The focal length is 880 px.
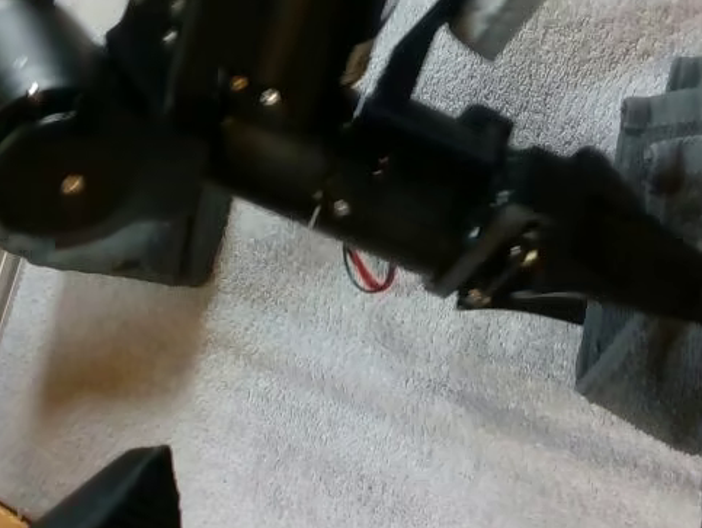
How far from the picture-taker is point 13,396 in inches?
24.95

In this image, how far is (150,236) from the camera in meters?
0.510

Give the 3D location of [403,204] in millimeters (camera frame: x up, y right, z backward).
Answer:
(19, 17, -282)

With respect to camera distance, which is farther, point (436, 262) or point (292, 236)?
point (292, 236)

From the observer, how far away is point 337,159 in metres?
0.273

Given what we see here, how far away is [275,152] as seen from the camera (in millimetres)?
265

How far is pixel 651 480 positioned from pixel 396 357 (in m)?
0.143

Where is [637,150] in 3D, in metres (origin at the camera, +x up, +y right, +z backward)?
(0.051, 0.129, -0.399)

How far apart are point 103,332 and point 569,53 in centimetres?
34.6

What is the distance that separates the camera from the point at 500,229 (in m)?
0.274

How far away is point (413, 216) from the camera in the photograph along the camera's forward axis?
28.4 centimetres

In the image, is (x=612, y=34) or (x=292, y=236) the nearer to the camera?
(x=612, y=34)

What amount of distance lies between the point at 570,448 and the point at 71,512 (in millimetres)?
327

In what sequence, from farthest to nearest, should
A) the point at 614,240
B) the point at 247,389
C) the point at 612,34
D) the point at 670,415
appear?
the point at 247,389, the point at 612,34, the point at 670,415, the point at 614,240

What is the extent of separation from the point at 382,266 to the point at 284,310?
0.070 meters

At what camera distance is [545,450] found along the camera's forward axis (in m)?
0.393

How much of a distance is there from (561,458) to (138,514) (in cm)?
31.9

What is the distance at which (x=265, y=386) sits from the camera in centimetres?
50.0

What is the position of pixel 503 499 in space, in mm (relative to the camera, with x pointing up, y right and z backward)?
(-108, 70, -399)

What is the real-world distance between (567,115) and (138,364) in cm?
30.7

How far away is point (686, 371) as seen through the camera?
0.340m

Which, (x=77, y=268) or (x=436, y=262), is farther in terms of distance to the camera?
(x=77, y=268)

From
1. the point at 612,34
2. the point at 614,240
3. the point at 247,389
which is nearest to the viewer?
the point at 614,240
